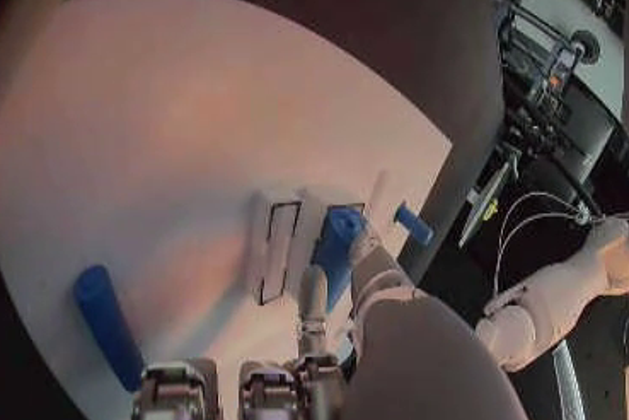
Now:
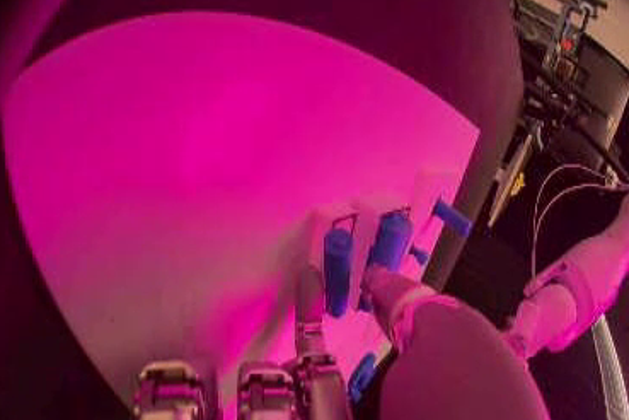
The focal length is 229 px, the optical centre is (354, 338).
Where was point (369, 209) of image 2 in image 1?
[315, 199]
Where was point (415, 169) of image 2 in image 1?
[376, 170]
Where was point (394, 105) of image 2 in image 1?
[356, 98]
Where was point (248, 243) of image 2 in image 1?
[185, 218]
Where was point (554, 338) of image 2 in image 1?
[512, 358]
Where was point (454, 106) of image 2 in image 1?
[425, 114]
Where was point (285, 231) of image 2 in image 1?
[226, 211]
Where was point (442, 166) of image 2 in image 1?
[408, 172]
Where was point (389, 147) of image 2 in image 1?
[348, 141]
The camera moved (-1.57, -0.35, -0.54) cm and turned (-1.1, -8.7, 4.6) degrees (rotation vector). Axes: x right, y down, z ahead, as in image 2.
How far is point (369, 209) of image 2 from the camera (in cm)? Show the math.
Match in image 1: (315, 199)
Lens distortion: too large to triangulate
Estimated depth: about 12.5 cm
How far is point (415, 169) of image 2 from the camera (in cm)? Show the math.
Match in image 1: (376, 170)
Lens distortion: too large to triangulate
Estimated depth: about 16.6 cm
